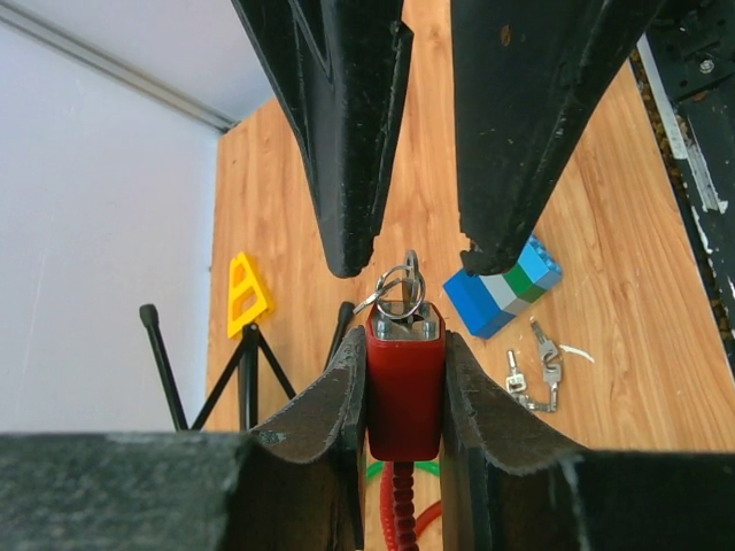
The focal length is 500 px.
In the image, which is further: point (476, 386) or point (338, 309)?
point (338, 309)

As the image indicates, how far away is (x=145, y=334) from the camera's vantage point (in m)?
0.787

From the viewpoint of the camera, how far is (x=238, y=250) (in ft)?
2.744

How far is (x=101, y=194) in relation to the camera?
804 millimetres

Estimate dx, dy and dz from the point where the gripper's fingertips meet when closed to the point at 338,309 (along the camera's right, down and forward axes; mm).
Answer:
(-49, 25, 493)

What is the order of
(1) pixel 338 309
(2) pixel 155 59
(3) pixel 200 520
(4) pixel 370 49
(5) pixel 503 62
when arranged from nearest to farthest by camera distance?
(3) pixel 200 520, (4) pixel 370 49, (5) pixel 503 62, (1) pixel 338 309, (2) pixel 155 59

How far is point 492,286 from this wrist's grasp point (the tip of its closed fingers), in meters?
0.327

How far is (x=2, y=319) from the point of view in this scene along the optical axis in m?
0.665

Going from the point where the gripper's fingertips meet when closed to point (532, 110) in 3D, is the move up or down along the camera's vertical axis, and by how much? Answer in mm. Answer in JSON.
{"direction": "up", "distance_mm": 48}

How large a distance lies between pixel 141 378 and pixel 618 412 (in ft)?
2.156

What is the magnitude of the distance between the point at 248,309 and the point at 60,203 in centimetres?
30.9

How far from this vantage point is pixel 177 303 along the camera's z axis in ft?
2.760

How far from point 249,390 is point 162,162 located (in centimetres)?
49.4

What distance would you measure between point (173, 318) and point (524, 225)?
0.814 metres

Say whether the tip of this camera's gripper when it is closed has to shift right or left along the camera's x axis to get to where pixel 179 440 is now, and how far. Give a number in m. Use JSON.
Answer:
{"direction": "left", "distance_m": 0.026}

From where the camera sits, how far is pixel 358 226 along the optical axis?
0.090m

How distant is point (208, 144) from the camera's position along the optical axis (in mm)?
984

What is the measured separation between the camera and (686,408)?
35.3 cm

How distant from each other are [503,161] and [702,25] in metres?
0.451

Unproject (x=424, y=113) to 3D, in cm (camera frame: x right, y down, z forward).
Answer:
(7.2, -20.3, 61.9)

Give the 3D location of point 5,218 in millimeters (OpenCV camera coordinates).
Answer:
(-478, -75, 701)

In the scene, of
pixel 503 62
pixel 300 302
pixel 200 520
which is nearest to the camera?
pixel 200 520

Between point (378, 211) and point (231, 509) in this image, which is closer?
point (231, 509)

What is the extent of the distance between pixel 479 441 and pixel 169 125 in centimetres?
98.6

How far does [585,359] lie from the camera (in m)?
0.414

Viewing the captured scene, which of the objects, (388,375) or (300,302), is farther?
(300,302)

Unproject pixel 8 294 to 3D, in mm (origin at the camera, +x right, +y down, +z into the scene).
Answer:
(-459, 25, 678)
